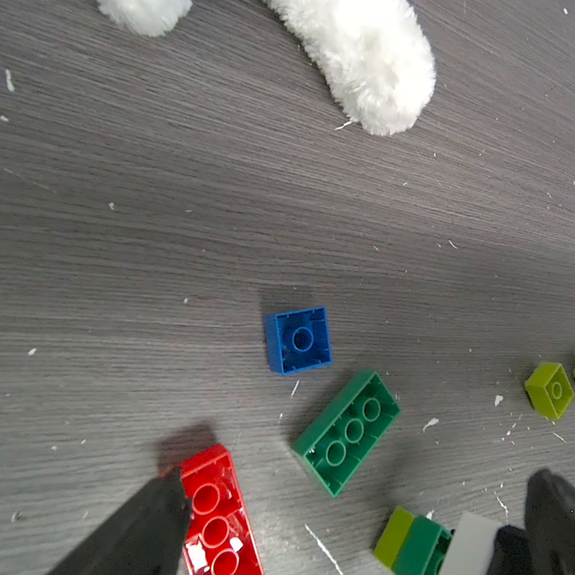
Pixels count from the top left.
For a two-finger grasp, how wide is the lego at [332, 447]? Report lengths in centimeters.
3.7 centimeters
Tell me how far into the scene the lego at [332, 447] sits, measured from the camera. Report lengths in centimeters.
23.7 centimeters
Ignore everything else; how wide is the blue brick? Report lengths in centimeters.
3.6 centimeters
